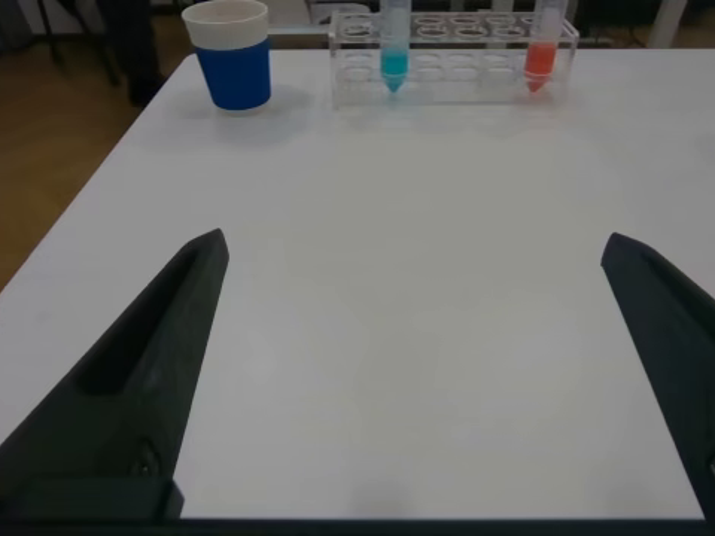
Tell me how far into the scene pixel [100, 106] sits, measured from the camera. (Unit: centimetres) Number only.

216.4

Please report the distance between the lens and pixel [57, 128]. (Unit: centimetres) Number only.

202.0

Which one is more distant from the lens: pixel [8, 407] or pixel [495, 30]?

pixel [495, 30]

